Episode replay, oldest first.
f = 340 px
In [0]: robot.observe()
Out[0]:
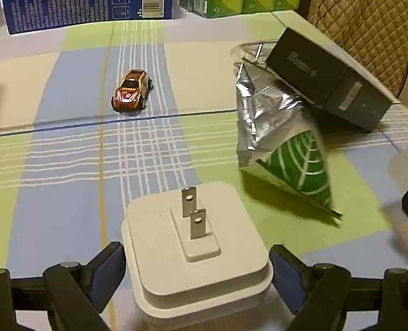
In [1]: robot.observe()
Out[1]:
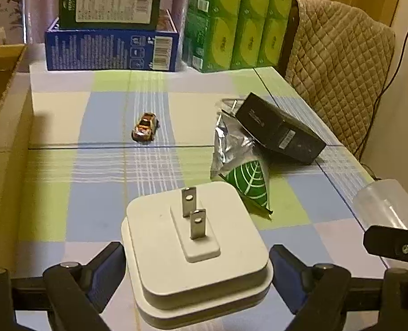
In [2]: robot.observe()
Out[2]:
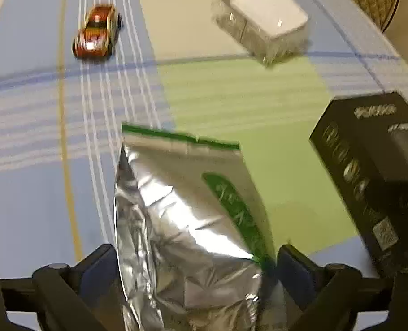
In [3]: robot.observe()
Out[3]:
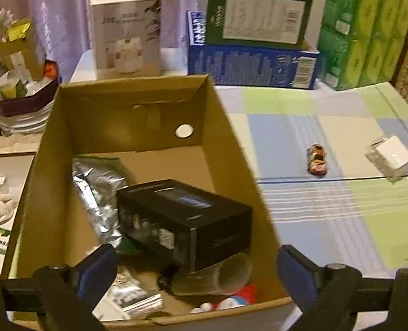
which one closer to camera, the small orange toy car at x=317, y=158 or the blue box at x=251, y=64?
The small orange toy car
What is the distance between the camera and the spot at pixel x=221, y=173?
42.9 centimeters
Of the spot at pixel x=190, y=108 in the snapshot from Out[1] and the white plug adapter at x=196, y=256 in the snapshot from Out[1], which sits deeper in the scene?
The spot at pixel x=190, y=108 in the snapshot from Out[1]
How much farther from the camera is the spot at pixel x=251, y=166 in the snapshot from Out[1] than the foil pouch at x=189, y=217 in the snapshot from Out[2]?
28.7 centimeters
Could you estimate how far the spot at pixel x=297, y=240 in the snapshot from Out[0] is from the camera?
22.9 centimeters
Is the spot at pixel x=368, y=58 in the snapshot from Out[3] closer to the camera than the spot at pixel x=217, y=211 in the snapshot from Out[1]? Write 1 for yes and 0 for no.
0
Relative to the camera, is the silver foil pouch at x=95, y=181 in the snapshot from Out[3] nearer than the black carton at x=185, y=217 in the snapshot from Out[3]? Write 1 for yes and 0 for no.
0
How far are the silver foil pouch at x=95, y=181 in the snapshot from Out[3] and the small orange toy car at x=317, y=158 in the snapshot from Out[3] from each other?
34.3 centimeters
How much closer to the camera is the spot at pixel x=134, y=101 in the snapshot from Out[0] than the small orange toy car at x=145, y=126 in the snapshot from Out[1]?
18.1 centimeters
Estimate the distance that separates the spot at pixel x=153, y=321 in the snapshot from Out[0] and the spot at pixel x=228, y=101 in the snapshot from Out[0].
27.1 centimeters
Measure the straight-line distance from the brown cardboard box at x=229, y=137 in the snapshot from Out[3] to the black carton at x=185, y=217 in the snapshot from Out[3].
13.0 centimeters
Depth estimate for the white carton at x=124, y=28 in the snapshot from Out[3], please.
58.6 centimeters
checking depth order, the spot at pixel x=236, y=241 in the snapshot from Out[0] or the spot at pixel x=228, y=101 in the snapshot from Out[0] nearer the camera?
The spot at pixel x=236, y=241 in the snapshot from Out[0]
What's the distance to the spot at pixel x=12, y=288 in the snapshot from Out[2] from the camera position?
7.9 centimeters
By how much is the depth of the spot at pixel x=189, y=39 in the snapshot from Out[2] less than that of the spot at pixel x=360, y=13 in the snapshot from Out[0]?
43.7 centimeters
